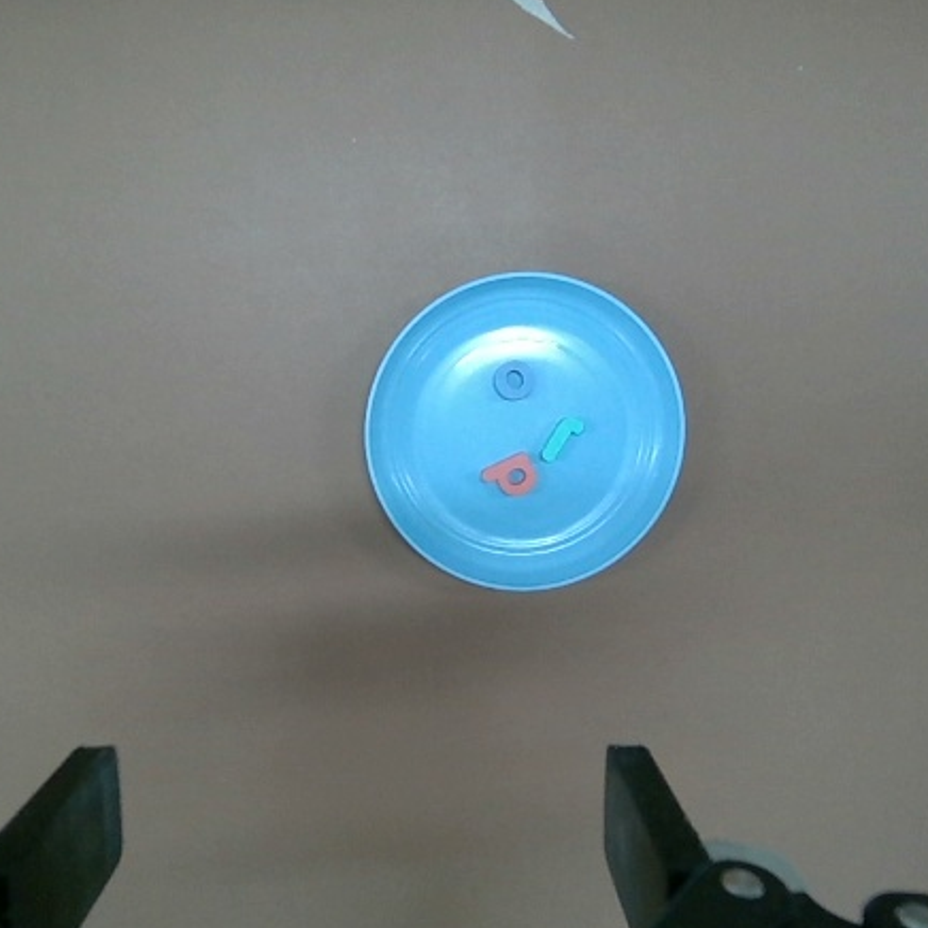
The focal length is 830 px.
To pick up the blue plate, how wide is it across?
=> 198 millimeters.
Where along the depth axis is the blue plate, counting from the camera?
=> 525 millimeters.
